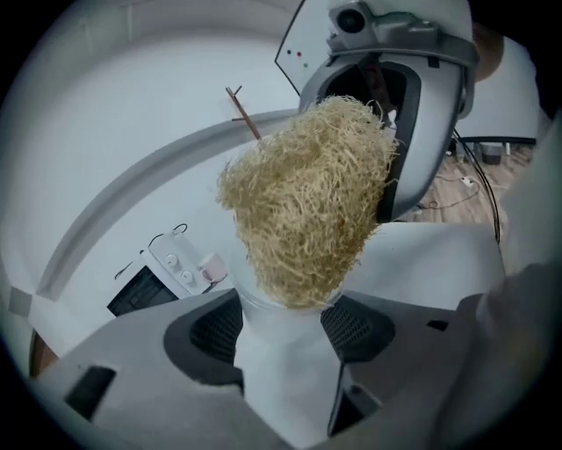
Q: Please report the distance between the lens and the point at (399,249). Give it in millimeters. Answer in JSON.
A: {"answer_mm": 191}
Q: which is nearer, the point at (169,210) or the point at (396,296)
Answer in JSON.
A: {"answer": "point at (396,296)"}
Q: What's farther from the viewpoint: the point at (184,127) or the point at (222,164)? Answer in JSON.
A: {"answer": "point at (222,164)"}
Q: Of the point at (390,293) and the point at (248,116), which one is farther from the camera? Answer in JSON.
A: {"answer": "point at (248,116)"}
Q: How far apart are the point at (390,293) and the point at (396,296) in real space, point to point? Give it in millimeters. Answer in JSON.
A: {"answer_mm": 10}
